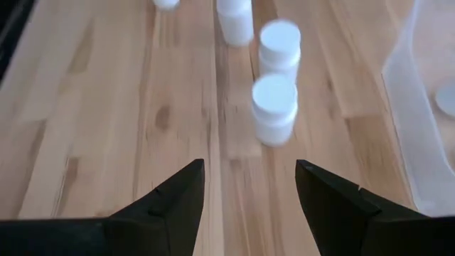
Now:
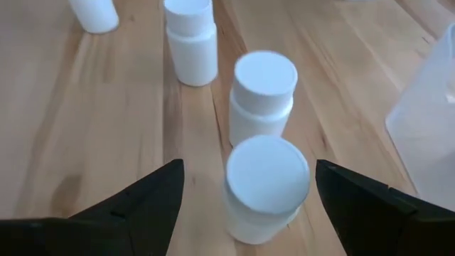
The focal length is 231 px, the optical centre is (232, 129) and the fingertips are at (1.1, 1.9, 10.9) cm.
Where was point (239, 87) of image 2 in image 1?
[263, 48]
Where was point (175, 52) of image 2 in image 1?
[222, 23]
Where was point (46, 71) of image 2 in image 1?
[137, 42]
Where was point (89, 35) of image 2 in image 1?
[160, 13]
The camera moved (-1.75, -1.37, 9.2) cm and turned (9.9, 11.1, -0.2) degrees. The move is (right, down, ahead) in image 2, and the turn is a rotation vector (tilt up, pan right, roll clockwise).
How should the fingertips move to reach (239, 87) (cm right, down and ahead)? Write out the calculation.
Same point in image 1: (263, 48)
Lens distortion: small
Corrected for the turn = (263, 48) rotated by (-9.9, -11.1, 0.2) degrees = (218, 91)
Shift in x = 218 - 239 = -21 px
Pixels from centre = 218 - 232 = -14 px
Depth = (focal length * move right - pixels from centre * move ahead) / shift = (231 * (-1.75) - (-14) * 9.2) / (-21) = (-404.25 - (-128.8)) / (-21) = -275.45 / (-21) = 13.1 cm
Right of the camera = (x - centre x) * depth / focal length = (239 - 232) * 13.1 / 231 = 0.4 cm
Down from the camera = (y - centre y) * depth / focal length = (87 - 129) * 13.1 / 231 = -2.4 cm
From the fingertips = (right, down, depth) - fingertips = (0.4, -2.4, 13.1) - (1.1, 1.9, 10.9) = (-0.7, -4.3, 2.2) cm
Between the fingers? no
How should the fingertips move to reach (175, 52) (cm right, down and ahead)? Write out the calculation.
Same point in image 1: (222, 23)
Lens distortion: small
Corrected for the turn = (222, 23) rotated by (-9.9, -11.1, 0.2) degrees = (178, 66)
Shift in y = 66 - 52 = 14 px
Pixels from centre = 66 - 129 = -63 px
Depth = (focal length * move down - pixels from centre * move ahead) / shift = (231 * (-1.37) - (-63) * 9.2) / 14 = (-316.47 - (-579.6)) / 14 = 263.13 / 14 = 18.8 cm
Right of the camera = (x - centre x) * depth / focal length = (175 - 232) * 18.8 / 231 = -4.6 cm
Down from the camera = (y - centre y) * depth / focal length = (52 - 129) * 18.8 / 231 = -6.3 cm
From the fingertips = (right, down, depth) - fingertips = (-4.6, -6.3, 18.8) - (1.1, 1.9, 10.9) = (-5.7, -8.2, 7.9) cm
Between the fingers? no
